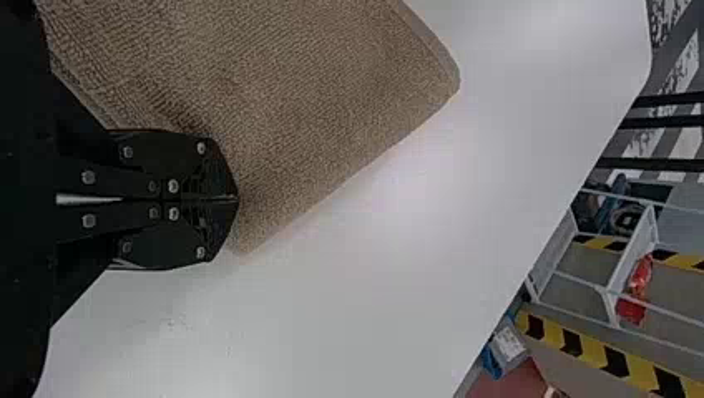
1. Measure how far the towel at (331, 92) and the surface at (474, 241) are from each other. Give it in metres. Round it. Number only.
0.23
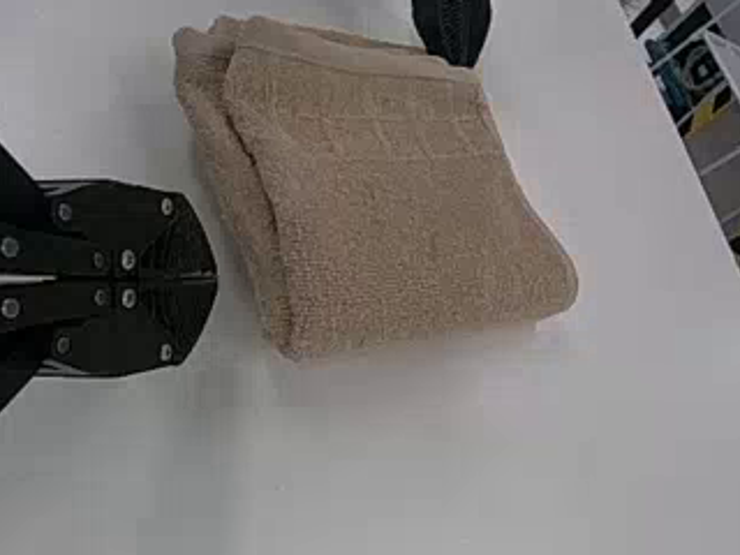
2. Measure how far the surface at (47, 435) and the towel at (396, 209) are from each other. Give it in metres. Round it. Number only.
0.17
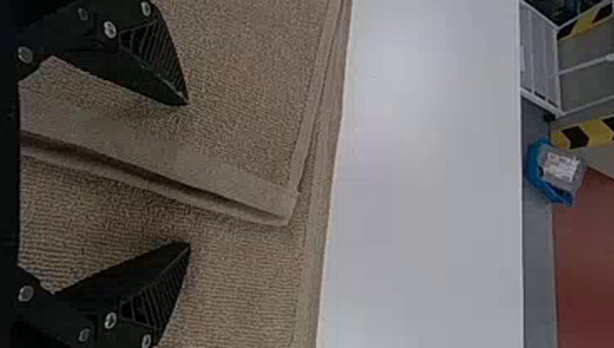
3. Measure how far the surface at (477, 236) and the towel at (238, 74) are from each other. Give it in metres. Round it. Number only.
0.24
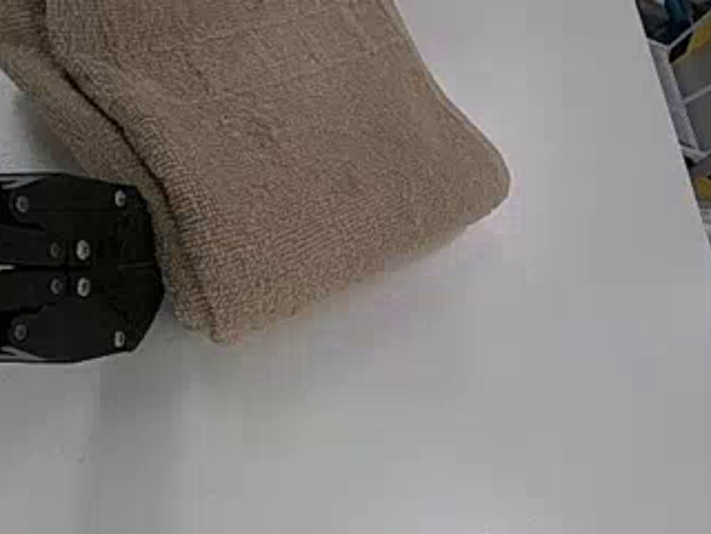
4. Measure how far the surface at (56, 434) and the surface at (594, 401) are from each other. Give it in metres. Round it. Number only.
0.27
